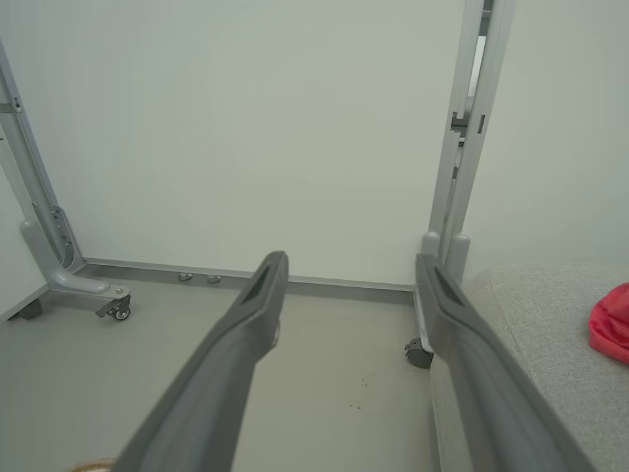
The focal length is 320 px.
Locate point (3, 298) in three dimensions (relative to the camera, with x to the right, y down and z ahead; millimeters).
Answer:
(-674, 136, 721)

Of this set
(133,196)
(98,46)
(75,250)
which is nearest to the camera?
(98,46)

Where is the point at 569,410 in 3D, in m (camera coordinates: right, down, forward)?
(0.205, 0.141, 0.239)

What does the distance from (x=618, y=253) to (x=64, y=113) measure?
1.28m

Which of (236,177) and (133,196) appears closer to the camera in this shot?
(236,177)

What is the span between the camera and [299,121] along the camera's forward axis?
66.5cm

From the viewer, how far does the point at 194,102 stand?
2.244 ft

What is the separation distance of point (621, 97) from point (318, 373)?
78.7 centimetres

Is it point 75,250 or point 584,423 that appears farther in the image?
point 75,250

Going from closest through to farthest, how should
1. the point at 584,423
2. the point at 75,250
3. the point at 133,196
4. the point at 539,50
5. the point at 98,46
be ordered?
the point at 584,423
the point at 539,50
the point at 98,46
the point at 133,196
the point at 75,250

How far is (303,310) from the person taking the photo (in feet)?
2.75

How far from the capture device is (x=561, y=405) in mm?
244

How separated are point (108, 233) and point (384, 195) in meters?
0.73

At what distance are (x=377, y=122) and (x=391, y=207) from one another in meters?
0.19

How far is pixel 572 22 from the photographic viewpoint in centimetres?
49.8

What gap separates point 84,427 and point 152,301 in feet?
1.14

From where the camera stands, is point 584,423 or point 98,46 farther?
point 98,46

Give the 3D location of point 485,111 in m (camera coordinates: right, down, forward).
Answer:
(0.330, -0.241, 0.591)

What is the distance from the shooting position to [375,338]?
743 mm

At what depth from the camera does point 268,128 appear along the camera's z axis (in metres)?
0.68

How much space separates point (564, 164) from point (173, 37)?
2.665ft

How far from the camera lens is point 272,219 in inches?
30.73

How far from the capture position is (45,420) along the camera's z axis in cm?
60.0
